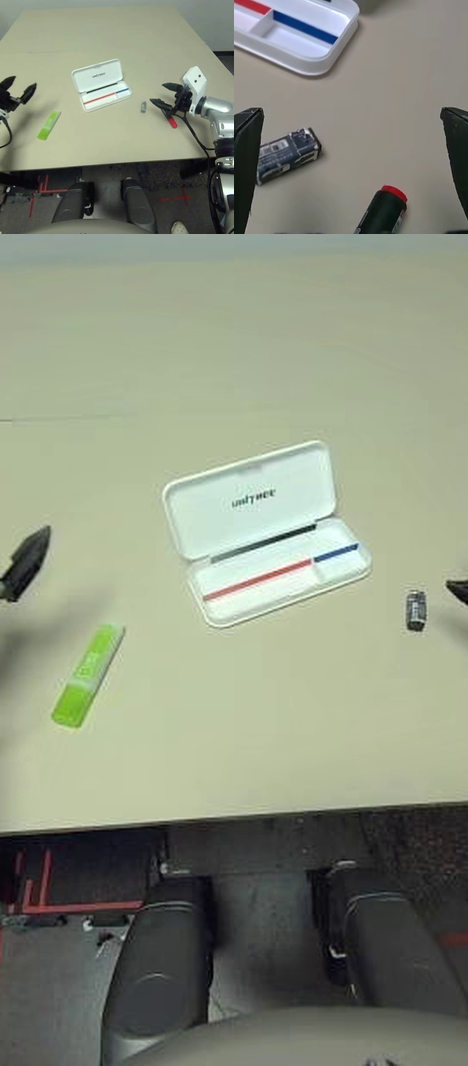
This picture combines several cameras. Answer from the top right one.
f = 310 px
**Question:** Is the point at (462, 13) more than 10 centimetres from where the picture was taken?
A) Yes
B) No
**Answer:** A) Yes

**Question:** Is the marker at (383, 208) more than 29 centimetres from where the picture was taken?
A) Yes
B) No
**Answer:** B) No

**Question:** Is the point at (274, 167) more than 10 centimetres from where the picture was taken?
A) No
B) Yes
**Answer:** B) Yes

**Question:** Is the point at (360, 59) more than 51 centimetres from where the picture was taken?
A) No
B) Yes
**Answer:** A) No

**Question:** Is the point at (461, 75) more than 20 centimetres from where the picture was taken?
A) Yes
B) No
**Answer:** A) Yes

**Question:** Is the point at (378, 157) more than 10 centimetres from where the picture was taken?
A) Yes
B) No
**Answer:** A) Yes

